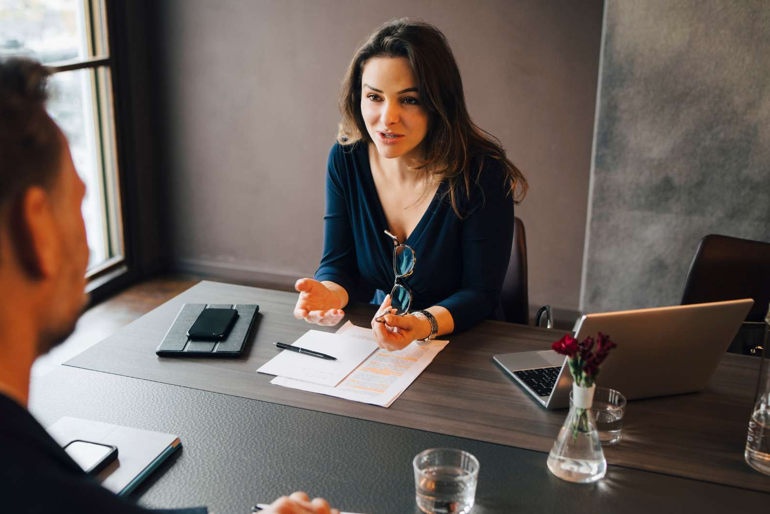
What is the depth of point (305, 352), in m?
1.634
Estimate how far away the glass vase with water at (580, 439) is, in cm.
117.4
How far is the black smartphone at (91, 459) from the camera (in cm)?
119.0
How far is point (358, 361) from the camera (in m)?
1.522
